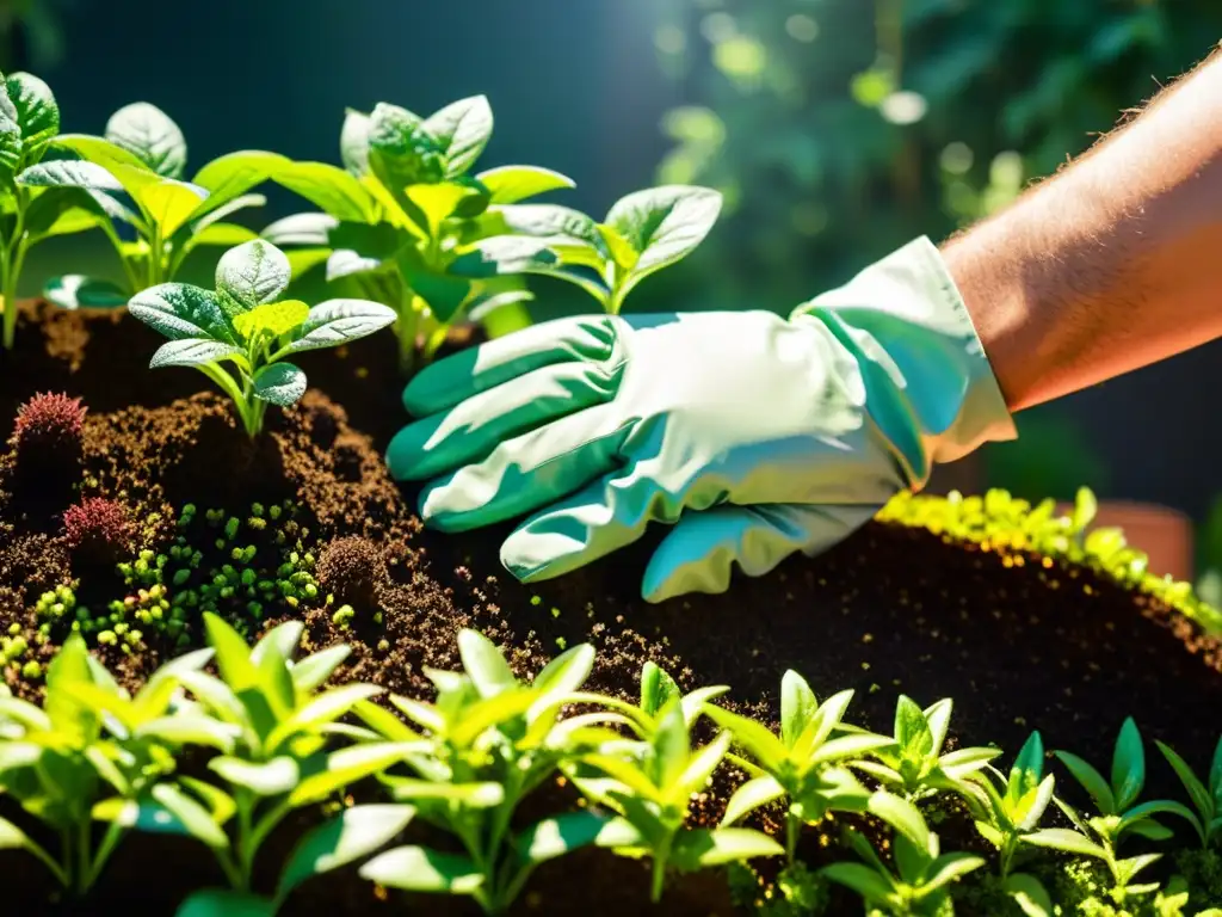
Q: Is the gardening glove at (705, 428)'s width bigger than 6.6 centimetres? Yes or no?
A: yes
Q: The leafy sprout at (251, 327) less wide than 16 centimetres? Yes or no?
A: yes
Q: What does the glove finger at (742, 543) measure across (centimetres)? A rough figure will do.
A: about 3 centimetres
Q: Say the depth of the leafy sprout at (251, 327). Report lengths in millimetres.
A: about 618 millimetres
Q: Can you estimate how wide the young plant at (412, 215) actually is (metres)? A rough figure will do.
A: about 0.13 metres
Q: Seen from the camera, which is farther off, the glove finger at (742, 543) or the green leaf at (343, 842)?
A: the glove finger
